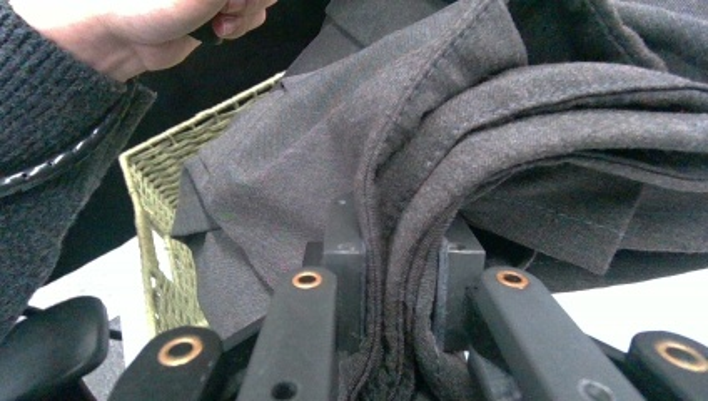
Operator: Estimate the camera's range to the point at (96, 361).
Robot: 35 cm
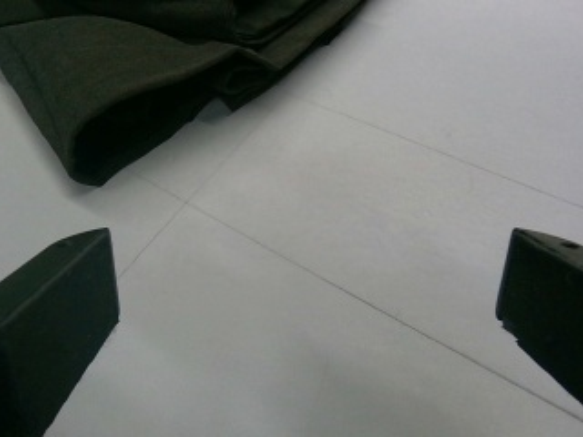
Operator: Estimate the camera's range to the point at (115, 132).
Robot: 20 cm
